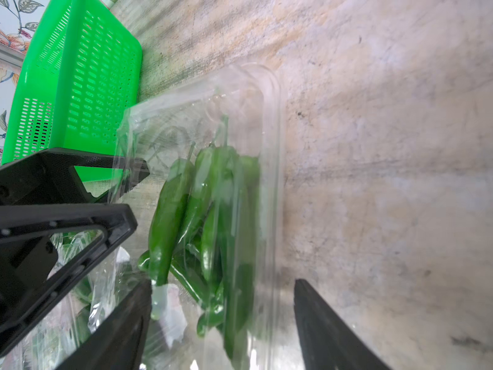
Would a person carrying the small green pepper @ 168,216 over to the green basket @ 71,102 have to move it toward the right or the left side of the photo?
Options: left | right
left
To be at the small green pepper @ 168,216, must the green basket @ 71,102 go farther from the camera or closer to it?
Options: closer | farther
closer
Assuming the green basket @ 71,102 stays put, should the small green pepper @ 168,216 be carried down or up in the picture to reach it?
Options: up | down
up
